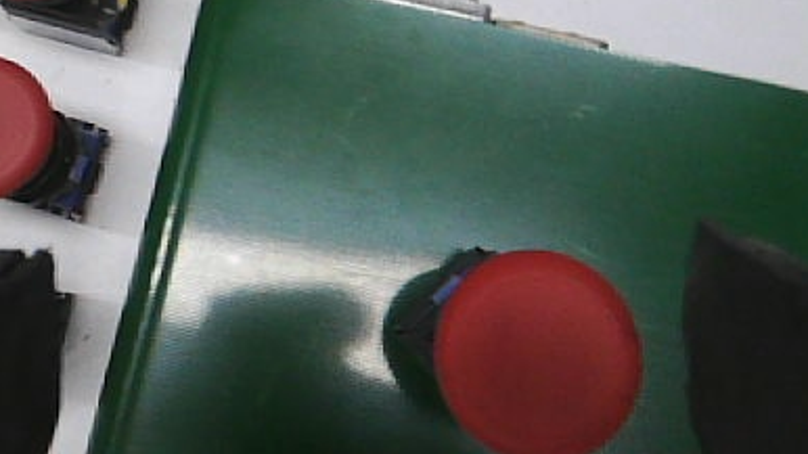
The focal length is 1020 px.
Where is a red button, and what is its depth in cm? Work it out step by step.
Pixel: (536, 352)
Edges: (434, 357), (641, 357)
Apparent size = 641 - 434 = 207 px
Real size ≈ 3.6 cm
Distance from the camera = focal length · real size / apparent size = 1020 · 3.6 / 207 = 17.7 cm
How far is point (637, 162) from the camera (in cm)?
27.0
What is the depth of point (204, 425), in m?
0.251
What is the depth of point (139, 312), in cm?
25.8
